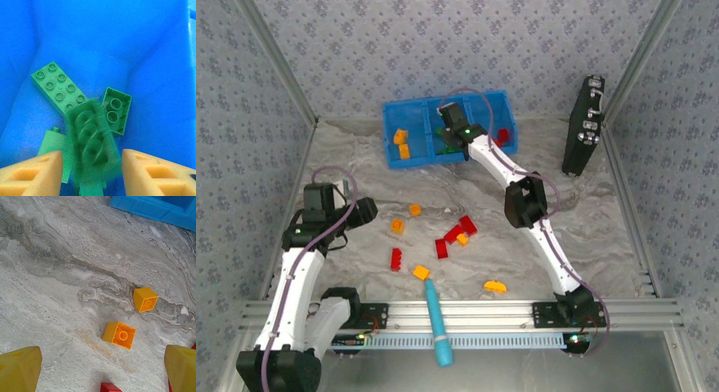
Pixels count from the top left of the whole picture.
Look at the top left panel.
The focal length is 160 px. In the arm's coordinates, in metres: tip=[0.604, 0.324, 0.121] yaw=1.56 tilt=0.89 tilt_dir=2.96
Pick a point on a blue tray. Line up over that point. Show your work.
Blue tray: pixel (102, 25)
Going straight down, the gripper lands at: (75, 164)
Offset right in the image: about 0.020 m
Offset up in the image: about 0.142 m
Image right, in the arm's axes = (cos(yaw), sin(yaw)) = (cos(1.56), sin(1.56)) = (0.011, 1.000)
Image up, in the arm's axes = (-sin(yaw), cos(yaw)) = (-1.000, 0.011)
Move = offset right * image right + offset up * image up = 0.020 * (0.011, 1.000) + 0.142 * (-1.000, 0.011) = (-0.142, 0.022) m
Goal = tip + move = (0.604, 0.324) + (-0.142, 0.022) = (0.462, 0.346) m
Length of the move = sqrt((-0.142)^2 + 0.022^2) = 0.144 m
Lined up before the move (within 0.02 m)? 0.144 >= 0.02, so no
